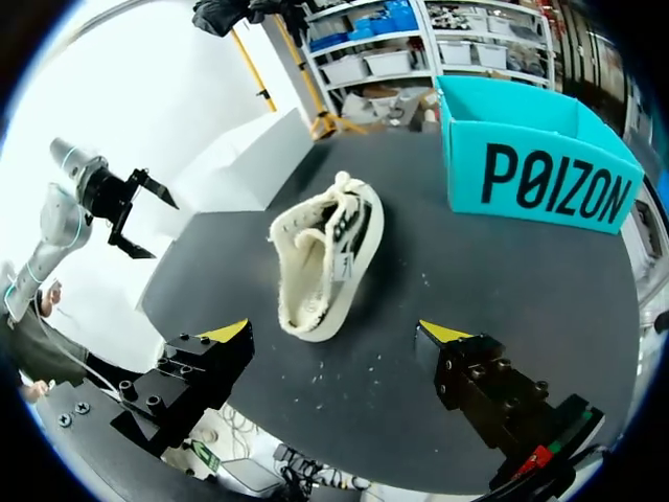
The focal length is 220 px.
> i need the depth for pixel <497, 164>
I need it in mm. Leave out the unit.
214
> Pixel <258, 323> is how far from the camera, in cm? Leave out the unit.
31.3
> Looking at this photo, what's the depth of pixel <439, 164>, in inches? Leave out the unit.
15.3
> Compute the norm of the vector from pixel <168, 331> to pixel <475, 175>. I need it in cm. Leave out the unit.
64.9
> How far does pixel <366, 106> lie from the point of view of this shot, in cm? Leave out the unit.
208.4
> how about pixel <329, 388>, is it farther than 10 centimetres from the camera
Yes
